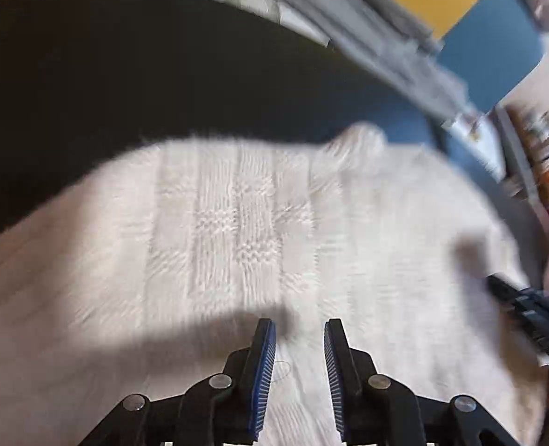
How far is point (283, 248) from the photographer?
0.508ft

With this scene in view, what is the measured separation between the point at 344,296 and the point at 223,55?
0.211 metres

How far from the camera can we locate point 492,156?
2.228ft

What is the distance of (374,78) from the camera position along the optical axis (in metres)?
0.303

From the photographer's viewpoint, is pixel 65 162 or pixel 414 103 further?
pixel 414 103

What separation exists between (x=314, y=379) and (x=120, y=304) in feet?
0.344

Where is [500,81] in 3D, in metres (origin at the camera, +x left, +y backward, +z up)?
(-0.773, -0.686, 0.534)

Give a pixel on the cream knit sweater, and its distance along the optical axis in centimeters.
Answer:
[231, 224], 15.1 centimeters

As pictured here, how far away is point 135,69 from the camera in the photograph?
0.563 ft

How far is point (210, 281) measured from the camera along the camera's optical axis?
136 mm

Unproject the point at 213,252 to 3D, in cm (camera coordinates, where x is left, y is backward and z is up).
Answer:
(3.1, -14.2, -1.5)

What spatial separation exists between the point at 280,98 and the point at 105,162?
0.141 metres

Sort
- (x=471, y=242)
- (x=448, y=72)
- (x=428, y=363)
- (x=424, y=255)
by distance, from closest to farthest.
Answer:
1. (x=428, y=363)
2. (x=424, y=255)
3. (x=471, y=242)
4. (x=448, y=72)

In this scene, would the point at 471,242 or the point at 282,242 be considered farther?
the point at 471,242

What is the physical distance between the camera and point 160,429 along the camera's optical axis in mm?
61

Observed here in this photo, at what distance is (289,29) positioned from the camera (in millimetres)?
266

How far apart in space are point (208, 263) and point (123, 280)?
4.4cm

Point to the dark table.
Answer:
[73,80]

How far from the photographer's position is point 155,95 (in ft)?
0.563
